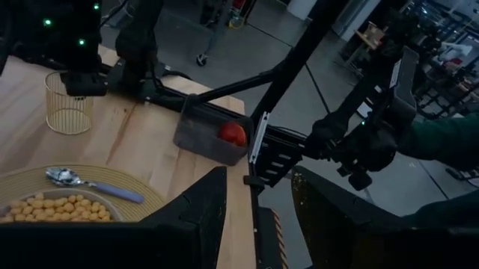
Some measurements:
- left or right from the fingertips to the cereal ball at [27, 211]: Left
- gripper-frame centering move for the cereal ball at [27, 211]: Left: 0.294 metres and down: 0.147 metres
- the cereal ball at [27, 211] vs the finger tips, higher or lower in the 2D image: Lower
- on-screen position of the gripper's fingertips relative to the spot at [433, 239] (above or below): Above
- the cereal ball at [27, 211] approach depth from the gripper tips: 0.167 metres
